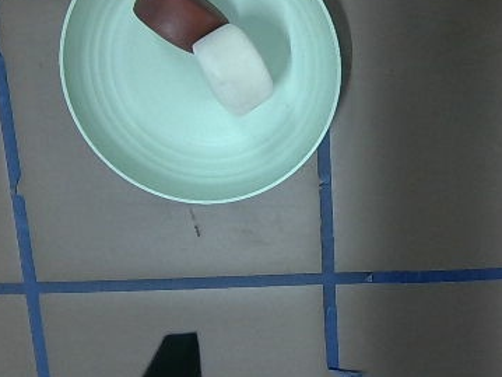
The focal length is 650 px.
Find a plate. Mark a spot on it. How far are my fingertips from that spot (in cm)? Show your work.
Where the fingertips would meet: pixel (393, 349), depth ≈ 16.0 cm
Plate: pixel (146, 146), depth ≈ 48.5 cm
Ahead = object depth − fingertip depth = 48.5 − 16.0 = 32.5 cm
Right of the fingertips ≈ -16.0 cm
Down from the fingertips ≈ -3.5 cm
Distance = √(ahead² + right² + down²) = √(32.5² + (-16.0)² + (-3.5)²) = 36.4 cm
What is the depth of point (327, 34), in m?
0.456
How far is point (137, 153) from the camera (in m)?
0.482
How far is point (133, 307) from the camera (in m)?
0.528
